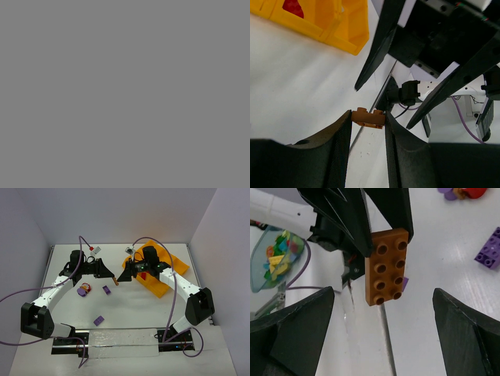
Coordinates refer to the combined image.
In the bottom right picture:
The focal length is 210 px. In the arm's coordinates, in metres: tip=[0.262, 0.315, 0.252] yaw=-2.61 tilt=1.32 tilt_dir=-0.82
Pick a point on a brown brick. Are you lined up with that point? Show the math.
Brown brick: pixel (386, 267)
Spot straight below the gripper: (399, 295)
Gap right in the picture ~ 0.004 m
Gap up in the picture ~ 0.016 m
Picture right, in the arm's axes = (cos(yaw), sin(yaw)) = (cos(-2.61), sin(-2.61)) = (-0.862, -0.507)
Picture up, in the arm's axes = (-sin(yaw), cos(yaw)) = (0.507, -0.862)
Move = gap right * picture right + gap up * picture up = 0.004 * (-0.862, -0.507) + 0.016 * (0.507, -0.862) = (0.005, -0.016) m
Target = tip + move = (0.262, 0.315) + (0.005, -0.016) = (0.267, 0.299) m
Length of the move = sqrt(0.005**2 + (-0.016)**2) = 0.017 m
Lined up (within 0.02 m)? 0.017 < 0.02, so yes
